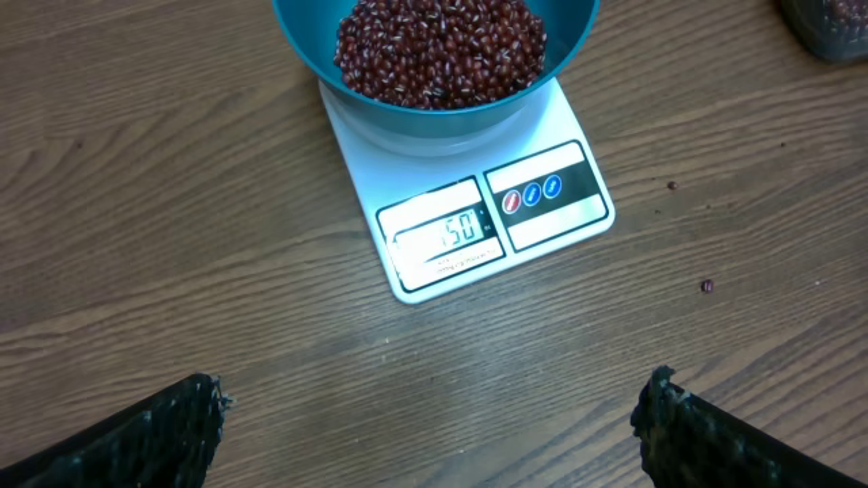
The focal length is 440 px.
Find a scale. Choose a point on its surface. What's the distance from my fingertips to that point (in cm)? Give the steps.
Where the fingertips would meet: at (431, 400), depth ≈ 9.5 cm
Scale: at (478, 201), depth ≈ 28.0 cm
Ahead = object depth − fingertip depth = 28.0 − 9.5 = 18.5 cm
Right of the fingertips ≈ 2.8 cm
Down from the fingertips ≈ -6.1 cm
Straight-line distance = √(ahead² + right² + down²) = √(18.5² + 2.8² + (-6.1)²) = 19.7 cm
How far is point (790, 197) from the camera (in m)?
0.304
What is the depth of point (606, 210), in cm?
28.4
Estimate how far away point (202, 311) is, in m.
0.282
